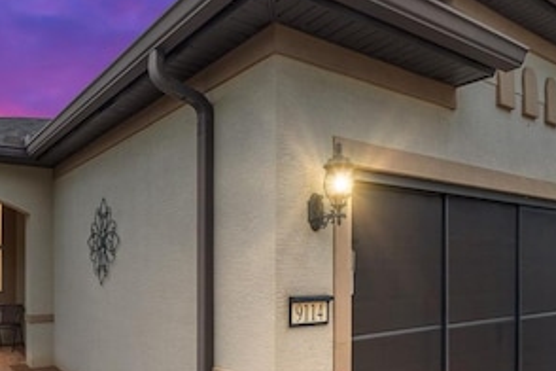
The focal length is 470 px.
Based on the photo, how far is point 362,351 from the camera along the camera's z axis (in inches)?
142

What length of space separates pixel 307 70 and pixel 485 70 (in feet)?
5.25

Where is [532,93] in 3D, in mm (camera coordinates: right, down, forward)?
(2523, -851, 5643)

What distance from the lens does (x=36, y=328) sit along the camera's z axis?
262 inches

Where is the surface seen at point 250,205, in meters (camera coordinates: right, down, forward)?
(-0.21, 0.16, 3.26)

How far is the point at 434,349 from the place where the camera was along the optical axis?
164 inches

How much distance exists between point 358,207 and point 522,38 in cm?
332

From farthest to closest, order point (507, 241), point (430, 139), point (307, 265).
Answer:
1. point (507, 241)
2. point (430, 139)
3. point (307, 265)

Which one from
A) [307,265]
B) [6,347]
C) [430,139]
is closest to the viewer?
[307,265]

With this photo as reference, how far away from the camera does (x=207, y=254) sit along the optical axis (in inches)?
137

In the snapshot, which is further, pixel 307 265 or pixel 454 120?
pixel 454 120

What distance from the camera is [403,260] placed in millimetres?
4017

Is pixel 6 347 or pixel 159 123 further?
pixel 6 347

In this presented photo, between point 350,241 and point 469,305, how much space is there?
5.78ft

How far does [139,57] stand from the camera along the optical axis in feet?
12.2

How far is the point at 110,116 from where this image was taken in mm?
4896

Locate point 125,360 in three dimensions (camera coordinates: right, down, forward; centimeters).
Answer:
(-164, 188, 461)

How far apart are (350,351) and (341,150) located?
4.72 ft

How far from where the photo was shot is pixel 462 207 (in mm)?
4636

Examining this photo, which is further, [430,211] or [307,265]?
[430,211]

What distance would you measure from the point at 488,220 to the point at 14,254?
8.37 metres

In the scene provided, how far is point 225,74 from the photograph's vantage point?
11.7 ft

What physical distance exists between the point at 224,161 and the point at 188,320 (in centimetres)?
134
